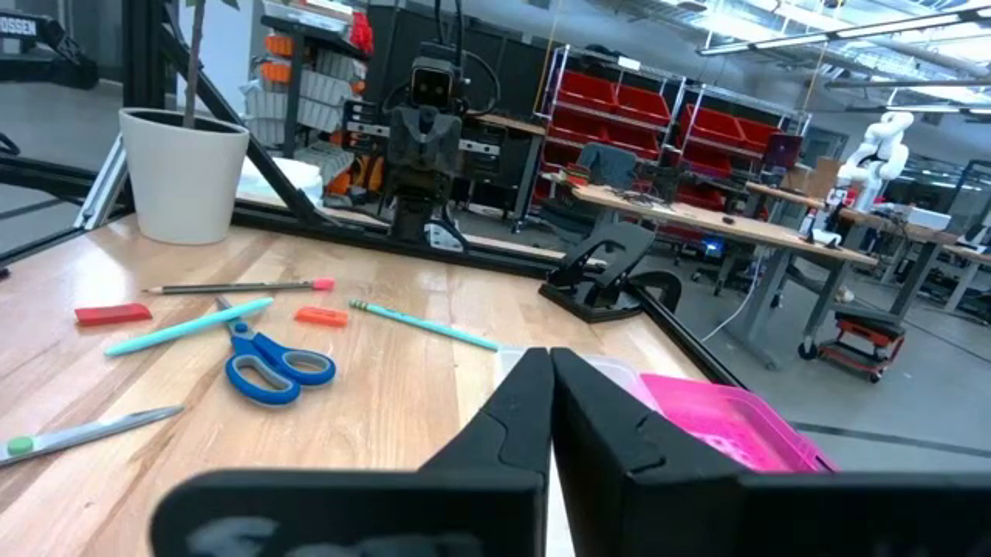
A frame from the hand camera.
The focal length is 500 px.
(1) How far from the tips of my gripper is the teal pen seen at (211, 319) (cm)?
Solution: Estimated at 41.7 cm.
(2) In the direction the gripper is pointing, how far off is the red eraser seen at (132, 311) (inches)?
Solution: 11.3 in or so.
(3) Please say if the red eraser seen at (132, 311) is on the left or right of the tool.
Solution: I'm going with left.
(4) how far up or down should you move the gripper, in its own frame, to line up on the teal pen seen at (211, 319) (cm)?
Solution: Move 12.8 cm down.
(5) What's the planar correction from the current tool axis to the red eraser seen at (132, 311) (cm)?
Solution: Move 32.1 cm left and 11.6 cm down.
